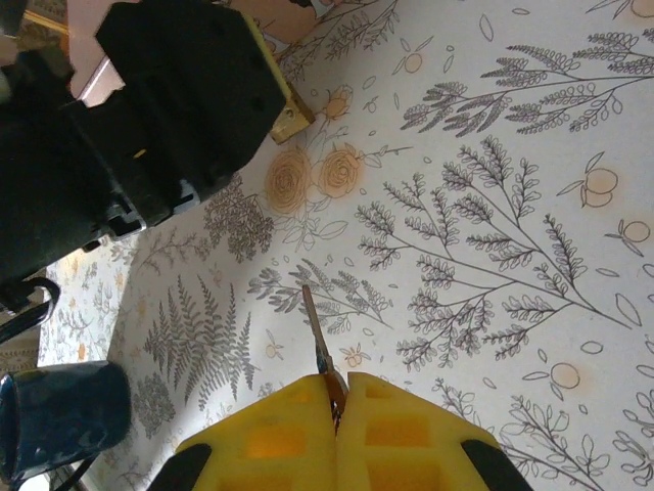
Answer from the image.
So is the point at (x=562, y=274) further from the camera than 7 centimetres, would you say? Return a boolean.
True
Along the camera's viewing axis, how much farther is the point at (x=560, y=218) than the point at (x=471, y=431) in cm? Say it as you would aloud.
Eight centimetres.
Compute the depth of the tabletop at pixel (x=491, y=205) in camera coordinates. [cm] Say it as you would aloud.
Sixteen centimetres.
Which one's further back, the point at (x=485, y=123) or the point at (x=129, y=410)?
The point at (x=129, y=410).
Along the viewing direction, how far away is the point at (x=376, y=171) in cm? Say it as you would aloud.
Twenty centimetres.
Tell me the distance from the viewpoint to the point at (x=399, y=261). [cm] Say it as you would aloud.
Nineteen centimetres.
Find the real distance, not the image one, between the tabletop at pixel (x=491, y=205) and the point at (x=485, y=123). [cm] Say it as you would aloud.
Three centimetres.
